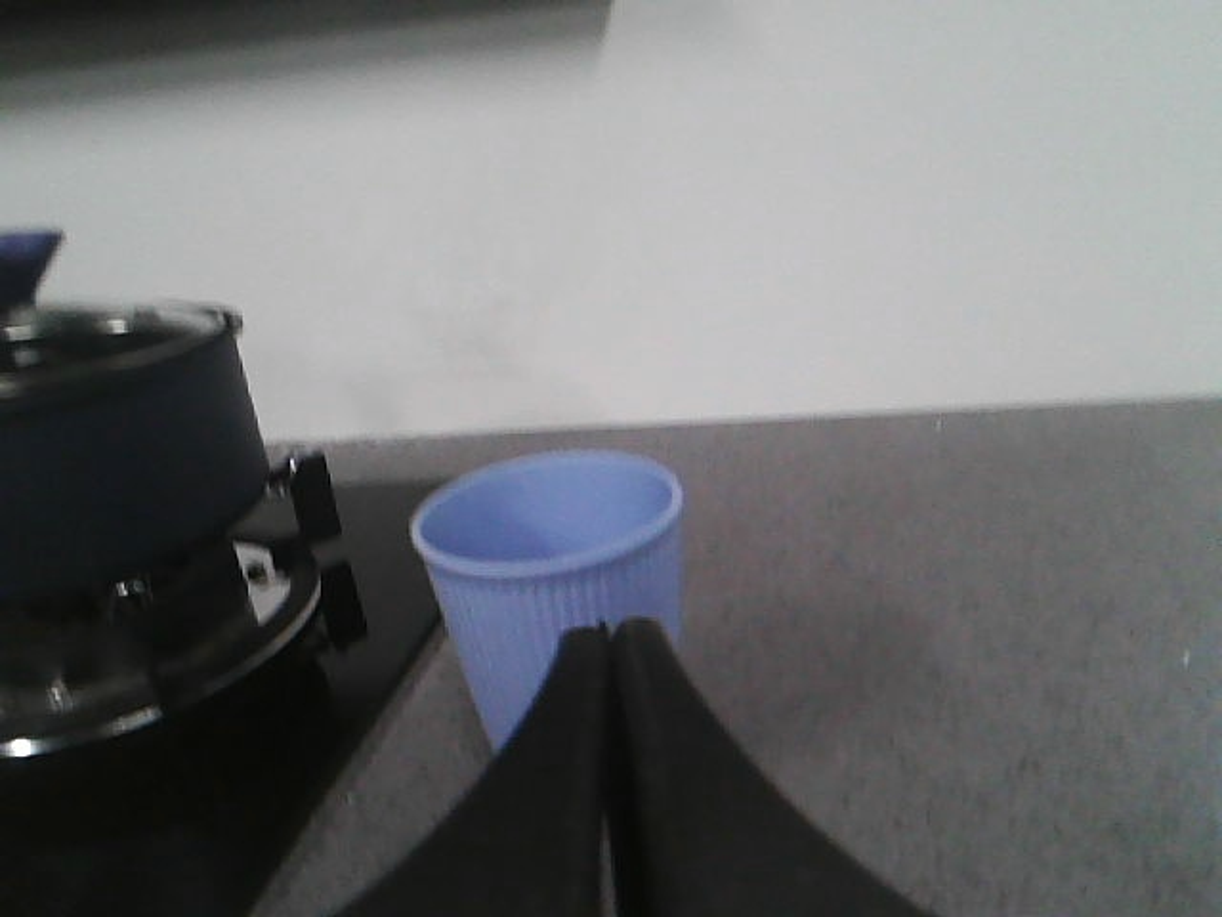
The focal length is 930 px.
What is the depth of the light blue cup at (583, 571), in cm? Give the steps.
Actual span ≈ 8.5 cm
Endpoints: (447, 624), (679, 535)
Span in the image = √((679 - 447)² + (624 - 535)²) = 248 px
Depth = focal length · actual span / span in the image = 930 · 8.5 / 248 = 31.9 cm
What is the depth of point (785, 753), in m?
0.322
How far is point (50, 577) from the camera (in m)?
0.344
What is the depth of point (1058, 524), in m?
0.458
